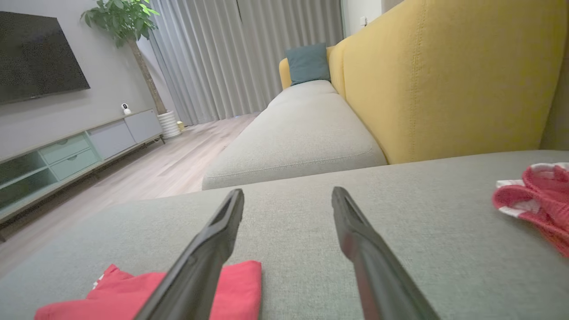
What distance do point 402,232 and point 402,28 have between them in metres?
0.44

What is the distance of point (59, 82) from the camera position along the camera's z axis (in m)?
2.07

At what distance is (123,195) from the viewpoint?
1.64 meters

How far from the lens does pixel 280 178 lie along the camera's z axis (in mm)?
614

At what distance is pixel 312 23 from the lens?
312.8 centimetres

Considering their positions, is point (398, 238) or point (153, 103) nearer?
point (398, 238)

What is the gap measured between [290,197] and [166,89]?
4.25m

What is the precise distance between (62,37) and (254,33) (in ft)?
7.56

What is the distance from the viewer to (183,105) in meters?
3.89

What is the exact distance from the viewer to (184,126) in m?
3.79

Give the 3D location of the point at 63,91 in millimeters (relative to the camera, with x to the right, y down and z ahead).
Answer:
(-2226, -872, 2103)

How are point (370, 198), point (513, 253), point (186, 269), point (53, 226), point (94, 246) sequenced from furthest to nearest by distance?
point (53, 226) → point (94, 246) → point (370, 198) → point (513, 253) → point (186, 269)

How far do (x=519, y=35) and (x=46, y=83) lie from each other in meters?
3.18

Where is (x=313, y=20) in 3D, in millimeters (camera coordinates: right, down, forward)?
(415, -2272, 3112)

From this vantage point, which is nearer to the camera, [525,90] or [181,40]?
[525,90]

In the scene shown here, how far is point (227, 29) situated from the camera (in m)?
3.28

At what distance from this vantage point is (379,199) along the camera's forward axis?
0.998 feet

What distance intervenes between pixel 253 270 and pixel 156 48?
175.34 inches

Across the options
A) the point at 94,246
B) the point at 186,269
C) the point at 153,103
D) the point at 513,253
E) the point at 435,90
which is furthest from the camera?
the point at 153,103

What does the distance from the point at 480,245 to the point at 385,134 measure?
459mm

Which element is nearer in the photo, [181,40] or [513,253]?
[513,253]

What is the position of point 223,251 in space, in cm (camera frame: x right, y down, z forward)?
(-2.3, 2.8, 8.2)

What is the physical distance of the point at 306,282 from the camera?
214mm
